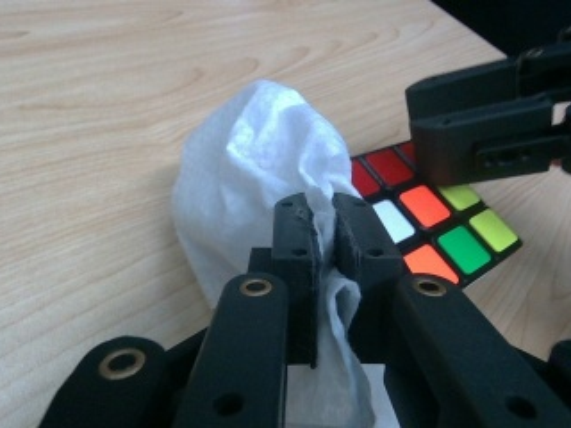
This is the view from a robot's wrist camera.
[request] Give the 3D distance separating the spot at (256, 115) and the crumpled white wipe @ (254, 152). (in inches)
[reply] 0.5
[request] Give the 3D distance separating the spot at (77, 232) and the spot at (143, 198). (in inches)
[reply] 1.2
[request] Give the 3D distance separating the spot at (138, 295) and the spot at (52, 266). (in inches)
[reply] 1.3
[request] Give the 3D distance separating the spot at (213, 230) and the spot at (179, 82). (in inches)
[reply] 6.0
